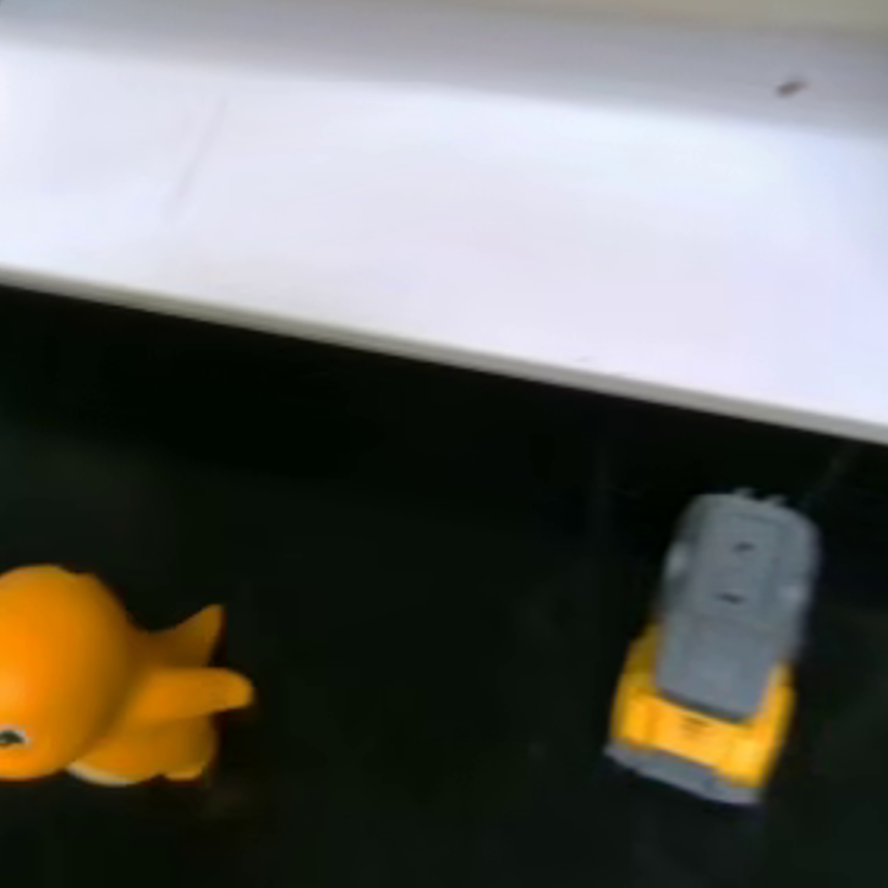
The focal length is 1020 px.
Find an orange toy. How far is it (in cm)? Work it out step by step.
Location: (96, 694)
Opposite edges: (84, 778), (91, 577)
Apparent size = √((91 - 84)² + (778 - 577)²) = 201 px
Physical size ≈ 6.9 cm
Distance from the camera = focal length · physical size / apparent size = 1020 · 6.9 / 201 = 35.0 cm
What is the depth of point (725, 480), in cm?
45.4
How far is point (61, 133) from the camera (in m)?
0.486
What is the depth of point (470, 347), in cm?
39.8
